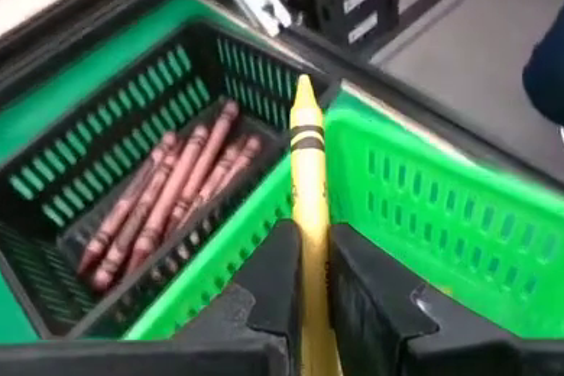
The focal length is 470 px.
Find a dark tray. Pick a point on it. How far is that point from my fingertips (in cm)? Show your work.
Where the fingertips would meet: pixel (315, 247), depth ≈ 11.0 cm
Dark tray: pixel (207, 65), depth ≈ 27.4 cm
Ahead = object depth - fingertip depth = 27.4 - 11.0 = 16.4 cm
Right of the fingertips ≈ -4.8 cm
Down from the fingertips ≈ -7.7 cm
Distance = sqrt(ahead^2 + right^2 + down^2) = sqrt(16.4^2 + (-4.8)^2 + (-7.7)^2) = 18.7 cm
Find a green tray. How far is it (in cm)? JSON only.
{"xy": [532, 259], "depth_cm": 17.1}
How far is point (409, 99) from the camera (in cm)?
26.1
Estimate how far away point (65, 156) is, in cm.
24.3
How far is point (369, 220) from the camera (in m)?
0.22
